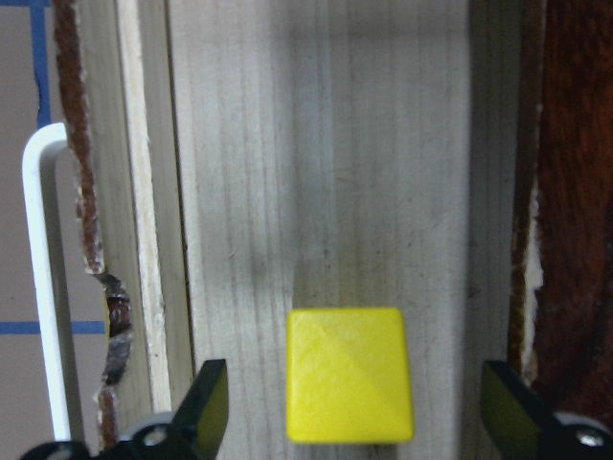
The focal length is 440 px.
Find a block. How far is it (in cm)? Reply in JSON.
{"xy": [348, 356], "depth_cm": 15.7}
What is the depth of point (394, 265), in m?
0.23
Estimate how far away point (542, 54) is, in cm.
13.5
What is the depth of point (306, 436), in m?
0.15
